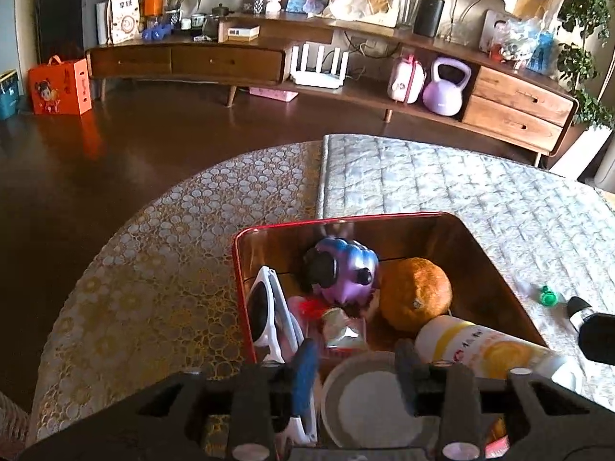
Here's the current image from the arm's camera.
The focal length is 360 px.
**Question:** Width across the purple toy seen at 342,267, please.
**Answer:** 4.9 centimetres

